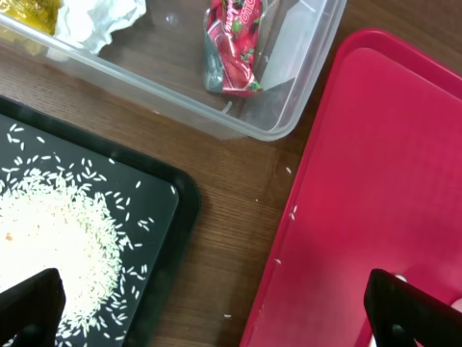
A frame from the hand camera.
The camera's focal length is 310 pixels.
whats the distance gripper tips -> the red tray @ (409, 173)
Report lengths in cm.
about 31.3 cm

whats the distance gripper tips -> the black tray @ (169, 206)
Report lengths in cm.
about 17.1 cm

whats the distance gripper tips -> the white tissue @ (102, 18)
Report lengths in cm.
about 20.9 cm

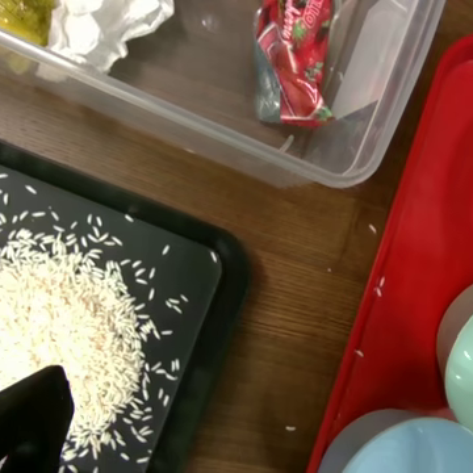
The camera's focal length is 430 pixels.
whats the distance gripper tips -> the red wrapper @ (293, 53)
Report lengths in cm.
about 20.5 cm

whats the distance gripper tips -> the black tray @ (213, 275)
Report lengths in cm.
about 17.1 cm

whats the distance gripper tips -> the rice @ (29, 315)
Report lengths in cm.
about 19.4 cm

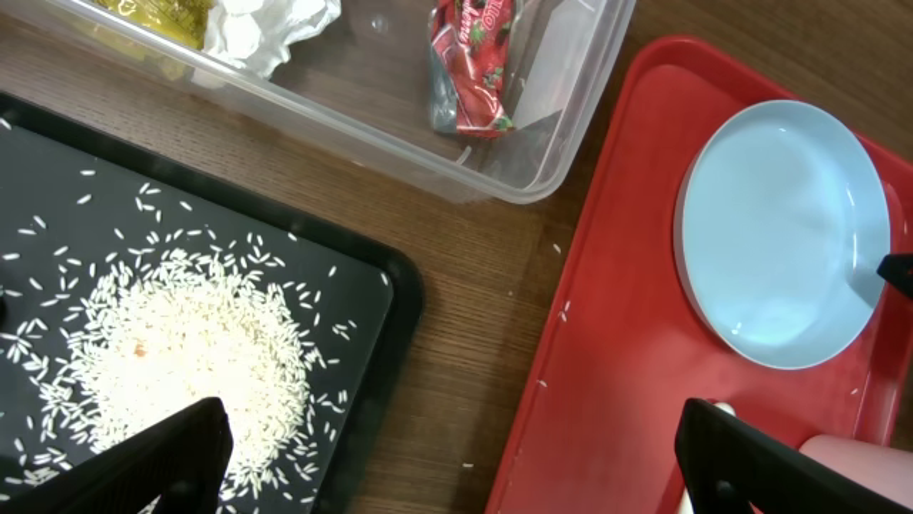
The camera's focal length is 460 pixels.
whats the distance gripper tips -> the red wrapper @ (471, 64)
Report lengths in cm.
about 20.6 cm

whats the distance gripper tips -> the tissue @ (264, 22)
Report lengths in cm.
about 20.7 cm

